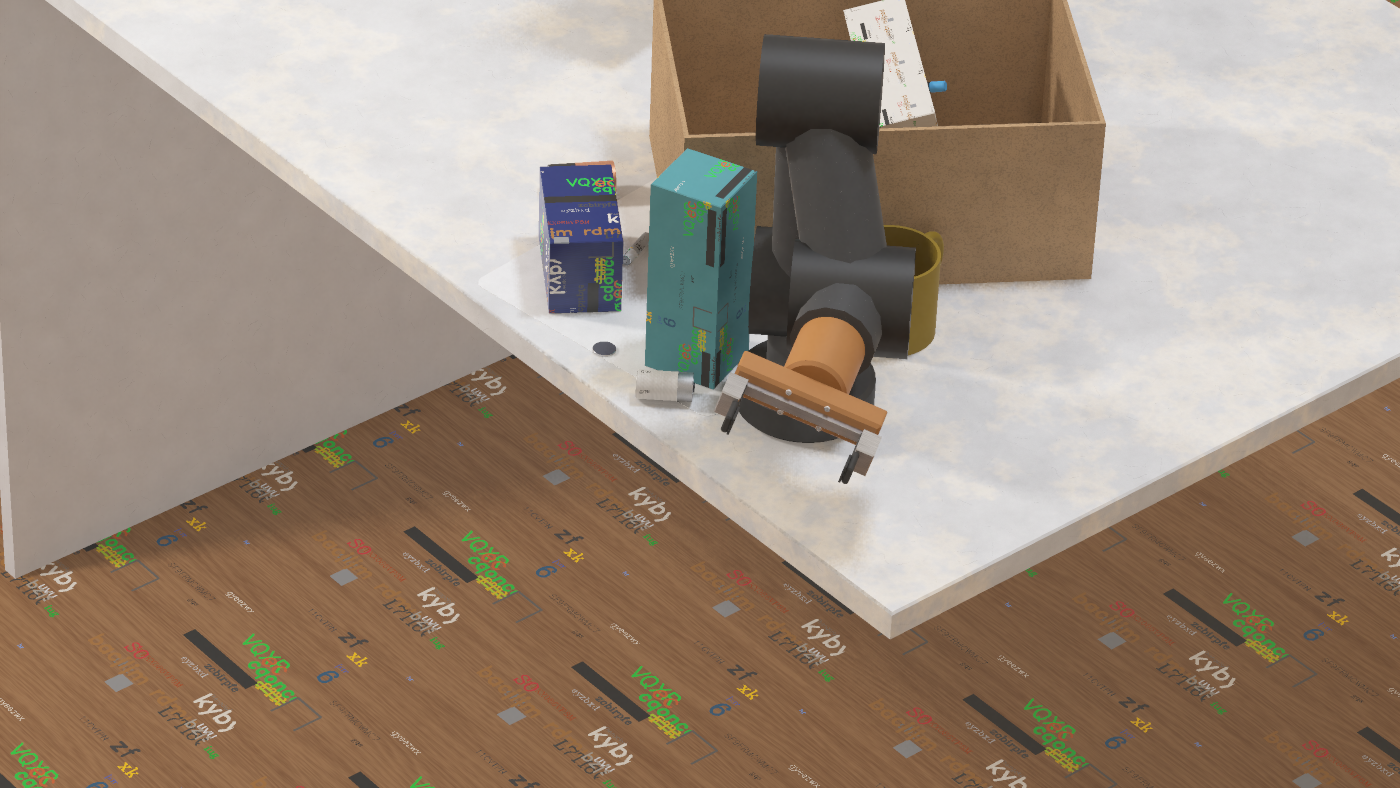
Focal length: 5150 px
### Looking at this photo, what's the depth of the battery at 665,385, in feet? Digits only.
14.9

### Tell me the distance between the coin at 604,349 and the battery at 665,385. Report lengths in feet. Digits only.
0.3

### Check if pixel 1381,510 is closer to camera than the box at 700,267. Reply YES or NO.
NO

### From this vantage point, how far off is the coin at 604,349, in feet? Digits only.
15.1

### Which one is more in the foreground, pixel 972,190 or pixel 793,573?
pixel 972,190

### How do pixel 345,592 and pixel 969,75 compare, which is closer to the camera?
pixel 969,75

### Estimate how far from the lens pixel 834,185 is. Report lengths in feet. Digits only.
14.1

